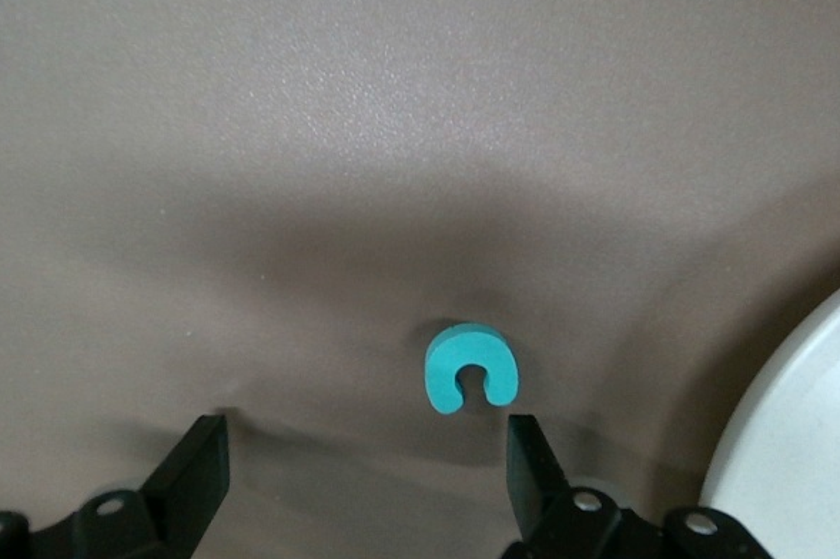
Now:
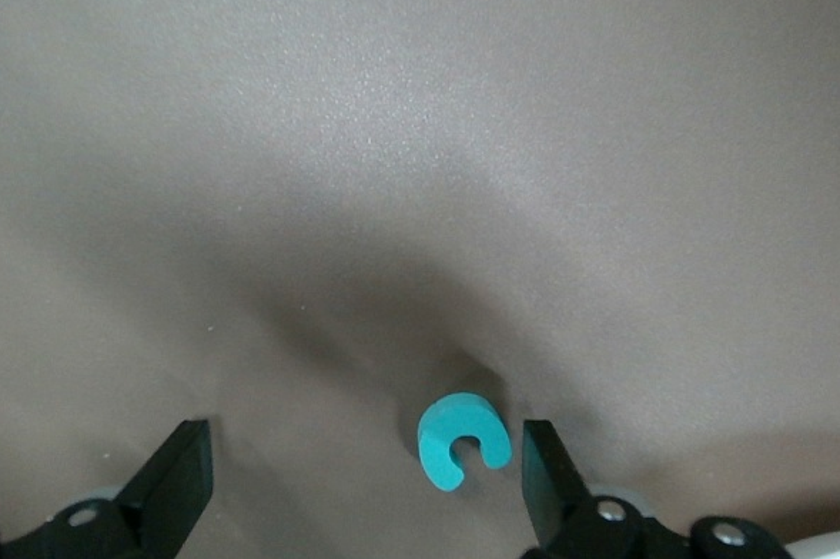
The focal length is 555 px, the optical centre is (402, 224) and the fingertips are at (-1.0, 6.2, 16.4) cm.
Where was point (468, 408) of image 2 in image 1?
[476, 338]
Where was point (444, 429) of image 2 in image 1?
[453, 353]
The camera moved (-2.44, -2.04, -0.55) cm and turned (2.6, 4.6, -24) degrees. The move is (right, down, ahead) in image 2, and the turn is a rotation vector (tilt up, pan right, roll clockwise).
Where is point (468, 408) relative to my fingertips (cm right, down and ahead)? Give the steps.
Same point in image 1: (476, 338)
Lens distortion: small
With the camera's turn undone = (476, 338) rotated by (-2.6, -4.6, 24) degrees = (375, 375)
Parallax in x = 375 - 468 = -93 px
Pixels from centre = 375 - 402 = -27 px
Depth = (focal length * move right - pixels from centre * move ahead) / parallax = (555 * (-2.44) - (-27) * (-0.55)) / (-93) = (-1354.2 - 14.85) / (-93) = -1369.05 / (-93) = 14.7 cm
Right of the camera = (x - centre x) * depth / focal length = (468 - 402) * 14.7 / 555 = 1.7 cm
Down from the camera = (y - centre y) * depth / focal length = (408 - 224) * 14.7 / 555 = 4.9 cm
Offset = (right, down, depth) - fingertips = (1.7, 4.9, 14.7) - (-1.0, 6.2, 16.4) = (2.7, -1.3, -1.7) cm
Is that point where the fingertips would close? maybe
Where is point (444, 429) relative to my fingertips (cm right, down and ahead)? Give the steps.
Same point in image 1: (453, 353)
Lens distortion: small
With the camera's turn undone = (453, 353) rotated by (-2.6, -4.6, 24) degrees = (347, 380)
Parallax in x = 347 - 444 = -97 px
Pixels from centre = 347 - 402 = -55 px
Depth = (focal length * move right - pixels from centre * move ahead) / parallax = (555 * (-2.44) - (-55) * (-0.55)) / (-97) = (-1354.2 - 30.25) / (-97) = -1384.45 / (-97) = 14.3 cm
Right of the camera = (x - centre x) * depth / focal length = (444 - 402) * 14.3 / 555 = 1.1 cm
Down from the camera = (y - centre y) * depth / focal length = (429 - 224) * 14.3 / 555 = 5.3 cm
Offset = (right, down, depth) - fingertips = (1.1, 5.3, 14.3) - (-1.0, 6.2, 16.4) = (2.1, -0.9, -2.1) cm
Is that point where the fingertips would close? maybe
